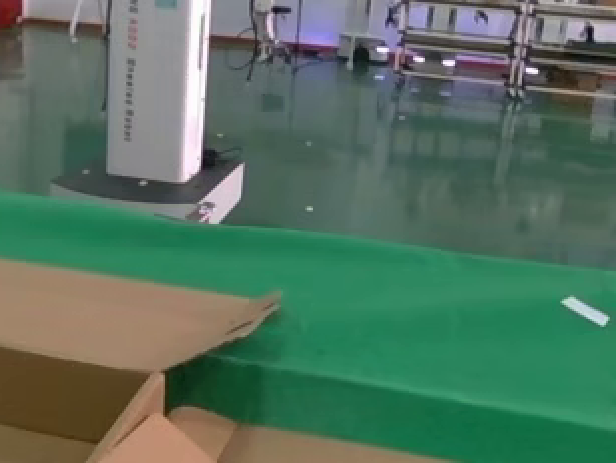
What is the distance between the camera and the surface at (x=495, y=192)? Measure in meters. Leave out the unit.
3.705
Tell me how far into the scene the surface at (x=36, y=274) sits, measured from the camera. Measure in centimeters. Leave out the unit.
68.6
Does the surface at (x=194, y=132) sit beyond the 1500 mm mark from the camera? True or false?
true
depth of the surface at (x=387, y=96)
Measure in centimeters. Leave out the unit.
550.0
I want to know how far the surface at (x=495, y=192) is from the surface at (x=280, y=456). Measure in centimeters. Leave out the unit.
337.2
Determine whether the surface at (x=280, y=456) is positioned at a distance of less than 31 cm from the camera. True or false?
false
